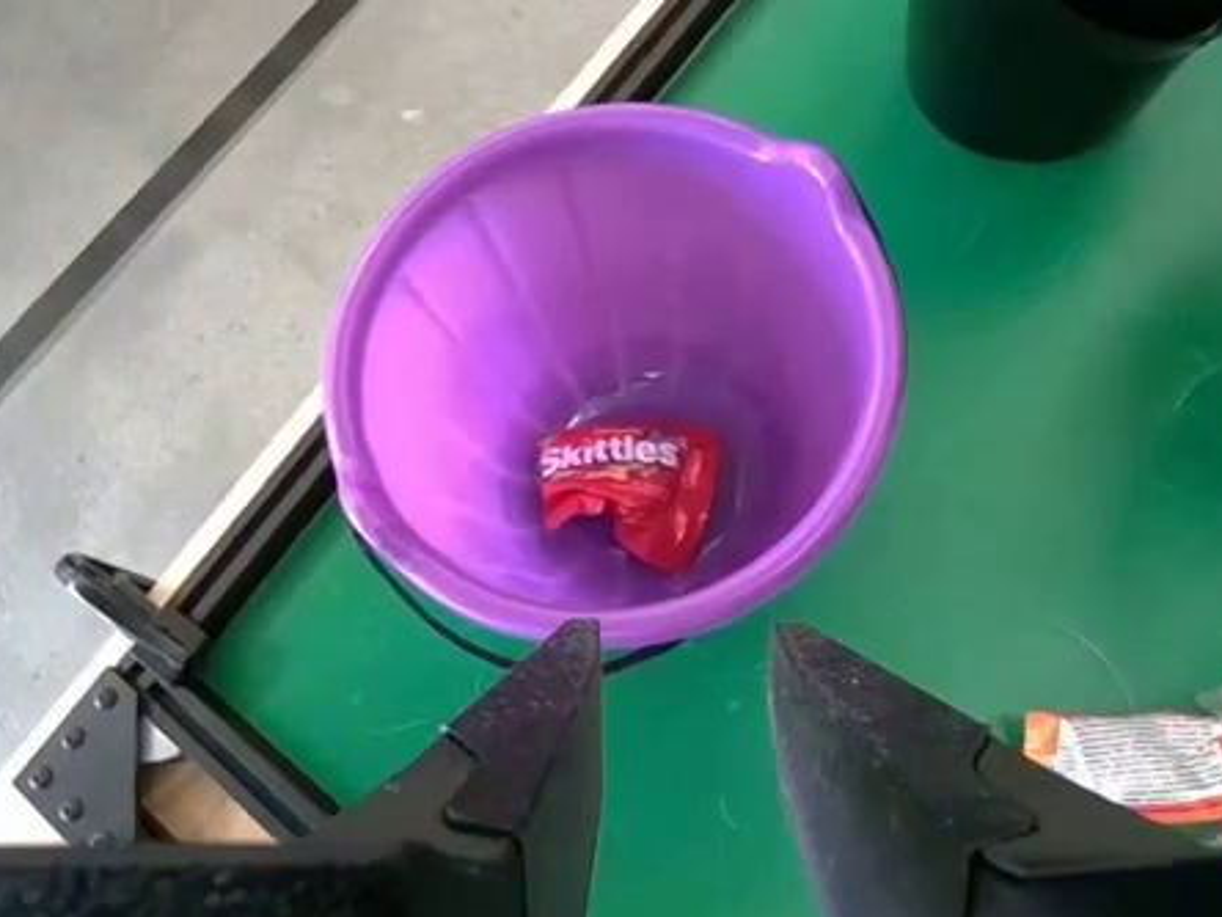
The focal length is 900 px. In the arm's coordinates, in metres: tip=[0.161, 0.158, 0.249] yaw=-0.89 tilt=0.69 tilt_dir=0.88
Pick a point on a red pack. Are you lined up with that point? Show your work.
Red pack: pixel (634, 472)
Spot straight below the gripper: (748, 761)
Offset right in the image ≈ -0.037 m
Offset up in the image ≈ 0.110 m
Image right, in the arm's axes = (cos(yaw), sin(yaw)) = (cos(-0.89), sin(-0.89)) = (0.629, -0.777)
Image up, in the arm's axes = (-sin(yaw), cos(yaw)) = (0.777, 0.629)
Move = offset right * image right + offset up * image up = -0.037 * (0.629, -0.777) + 0.110 * (0.777, 0.629) = (0.062, 0.098) m
Target = tip + move = (0.161, 0.158) + (0.062, 0.098) = (0.223, 0.256) m
Distance to move = sqrt(0.062^2 + 0.098^2) = 0.116 m
Lined up (within 0.02 m)? 0.116 >= 0.02, so no
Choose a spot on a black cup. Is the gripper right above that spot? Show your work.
Black cup: pixel (1036, 72)
Spot straight below the gripper: (748, 761)
Offset right in the image ≈ 0.124 m
Offset up in the image ≈ 0.246 m
Image right, in the arm's axes = (cos(yaw), sin(yaw)) = (cos(-0.89), sin(-0.89)) = (0.629, -0.777)
Image up, in the arm's axes = (-sin(yaw), cos(yaw)) = (0.777, 0.629)
Move = offset right * image right + offset up * image up = 0.124 * (0.629, -0.777) + 0.246 * (0.777, 0.629) = (0.269, 0.058) m
Target = tip + move = (0.161, 0.158) + (0.269, 0.058) = (0.430, 0.216) m
Distance to move = sqrt(0.269^2 + 0.058^2) = 0.275 m
Lined up (within 0.02 m)? 0.275 >= 0.02, so no
